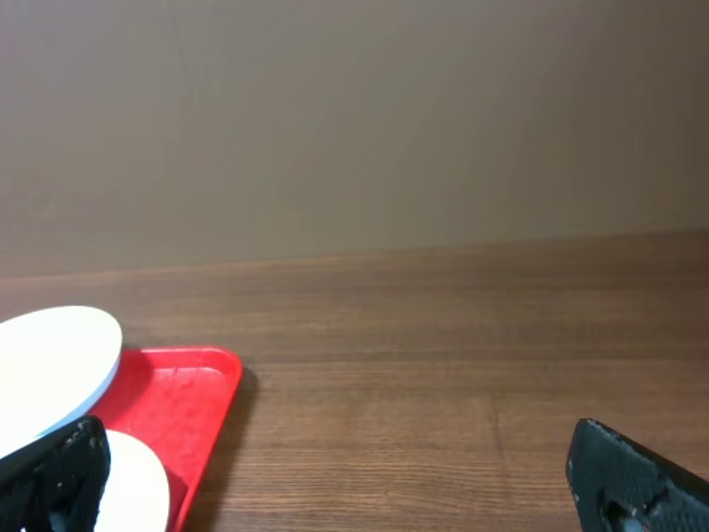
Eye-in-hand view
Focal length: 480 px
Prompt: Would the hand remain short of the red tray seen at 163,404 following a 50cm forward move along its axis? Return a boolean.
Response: False

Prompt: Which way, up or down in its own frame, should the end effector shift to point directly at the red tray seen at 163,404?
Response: down

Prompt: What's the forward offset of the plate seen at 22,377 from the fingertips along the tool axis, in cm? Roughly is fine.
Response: 28

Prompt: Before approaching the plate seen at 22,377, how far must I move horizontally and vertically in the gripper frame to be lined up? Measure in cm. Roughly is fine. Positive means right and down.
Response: (-29, 20)

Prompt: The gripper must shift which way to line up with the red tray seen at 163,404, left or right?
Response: left

